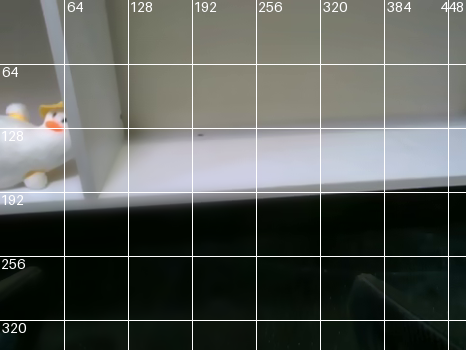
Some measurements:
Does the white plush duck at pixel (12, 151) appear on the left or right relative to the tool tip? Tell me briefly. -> Going by the photo, left.
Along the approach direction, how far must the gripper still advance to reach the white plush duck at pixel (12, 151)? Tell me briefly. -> Roughly 21.3 centimeters.
